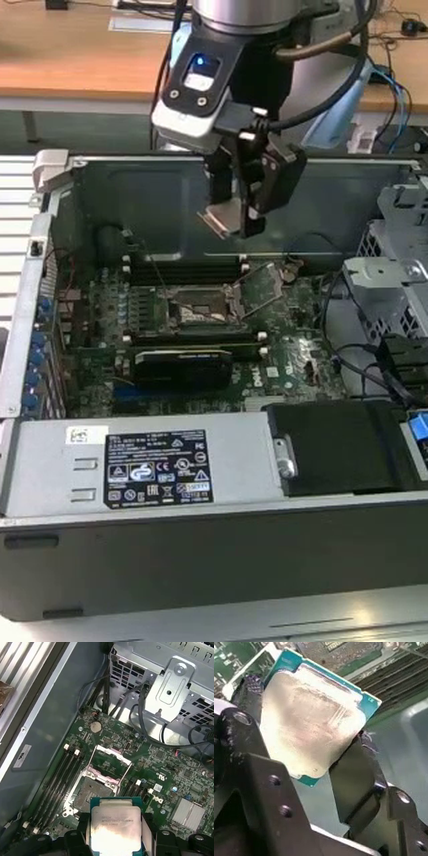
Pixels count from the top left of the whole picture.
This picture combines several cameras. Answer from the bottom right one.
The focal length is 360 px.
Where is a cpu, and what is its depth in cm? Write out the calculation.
Location: (313, 723)
Opposite edges: (262, 695), (348, 745)
Size in pixels = √((348 − 262)² + (745 − 695)²) = 99 px
Actual size ≈ 4.2 cm
Depth = focal length × actual size / size in pixels = 360 × 4.2 / 99 = 15.3 cm
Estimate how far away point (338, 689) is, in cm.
13.8
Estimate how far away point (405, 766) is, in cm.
27.6
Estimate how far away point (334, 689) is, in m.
0.14
